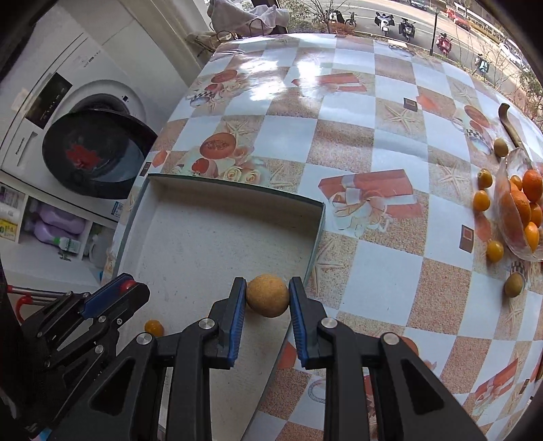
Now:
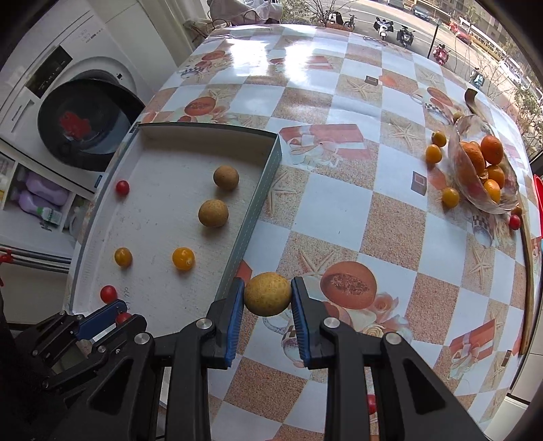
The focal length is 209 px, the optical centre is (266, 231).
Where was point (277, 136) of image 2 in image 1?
[323, 204]
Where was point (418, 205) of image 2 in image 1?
[465, 265]
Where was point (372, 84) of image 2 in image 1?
[412, 110]
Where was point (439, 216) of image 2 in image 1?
[482, 273]
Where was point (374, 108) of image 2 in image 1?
[419, 144]
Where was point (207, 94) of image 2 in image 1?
[224, 128]
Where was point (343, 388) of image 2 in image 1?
on the gripper
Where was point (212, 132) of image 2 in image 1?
[239, 191]
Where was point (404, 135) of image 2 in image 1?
[452, 177]
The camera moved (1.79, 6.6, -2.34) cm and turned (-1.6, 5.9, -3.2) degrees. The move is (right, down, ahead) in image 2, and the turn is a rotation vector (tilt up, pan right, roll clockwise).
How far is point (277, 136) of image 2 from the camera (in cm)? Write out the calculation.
Same point in image 1: (323, 204)
Lens distortion: too large to triangulate
Depth by eye: about 17.6 cm
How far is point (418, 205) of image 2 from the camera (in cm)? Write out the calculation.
Same point in image 1: (465, 265)
Lens distortion: too large to triangulate
Depth by eye: about 17.3 cm
